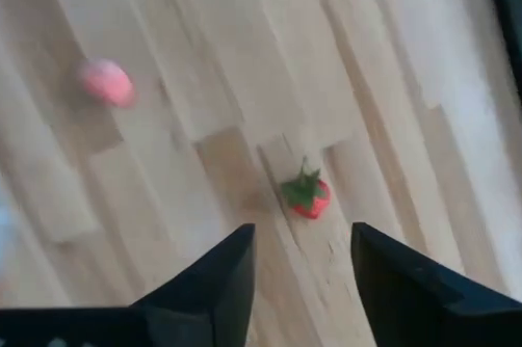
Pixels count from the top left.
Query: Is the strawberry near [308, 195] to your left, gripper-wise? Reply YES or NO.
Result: NO
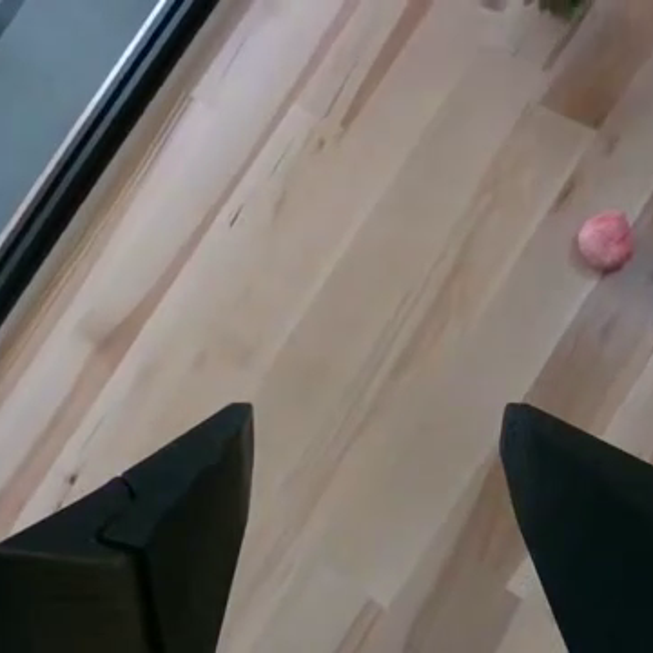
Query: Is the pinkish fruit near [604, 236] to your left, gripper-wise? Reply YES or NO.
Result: NO
